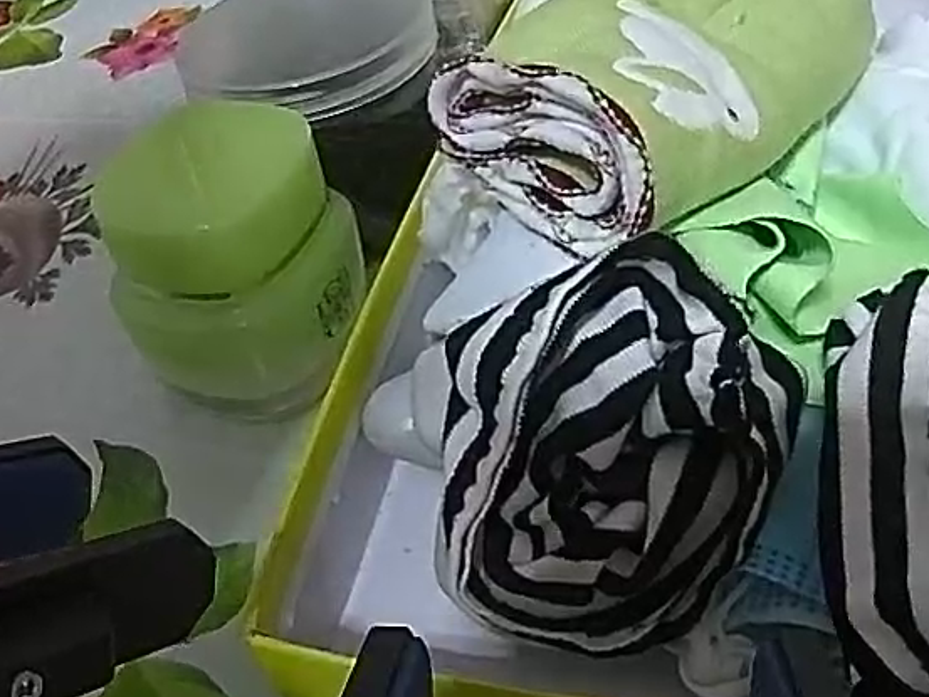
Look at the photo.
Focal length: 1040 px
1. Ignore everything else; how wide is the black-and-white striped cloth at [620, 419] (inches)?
about 2.3 inches
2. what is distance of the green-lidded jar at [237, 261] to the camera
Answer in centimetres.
about 20.6 centimetres
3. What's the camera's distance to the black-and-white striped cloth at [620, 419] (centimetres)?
about 16.6 centimetres
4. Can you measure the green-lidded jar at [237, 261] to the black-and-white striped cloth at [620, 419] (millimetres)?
about 93 millimetres
